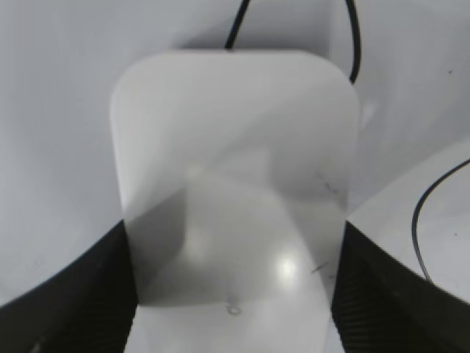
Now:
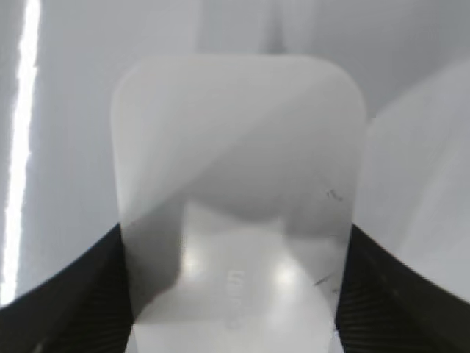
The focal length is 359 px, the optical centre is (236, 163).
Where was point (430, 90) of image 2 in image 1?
out of view
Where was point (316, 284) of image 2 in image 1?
moved
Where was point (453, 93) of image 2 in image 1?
out of view
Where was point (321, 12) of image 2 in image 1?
out of view
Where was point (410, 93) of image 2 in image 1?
out of view
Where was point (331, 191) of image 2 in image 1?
moved
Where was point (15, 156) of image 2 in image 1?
out of view
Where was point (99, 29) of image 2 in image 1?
out of view
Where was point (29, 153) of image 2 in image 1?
out of view
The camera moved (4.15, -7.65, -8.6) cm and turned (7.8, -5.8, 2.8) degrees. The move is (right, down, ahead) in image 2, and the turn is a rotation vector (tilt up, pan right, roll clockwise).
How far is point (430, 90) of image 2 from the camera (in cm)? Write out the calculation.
Match in image 1: out of view, so can't triangulate
Depth ~ 14.5 cm
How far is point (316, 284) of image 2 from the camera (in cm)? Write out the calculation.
Match in image 1: it moved, so can't triangulate
Depth ~ 10.1 cm
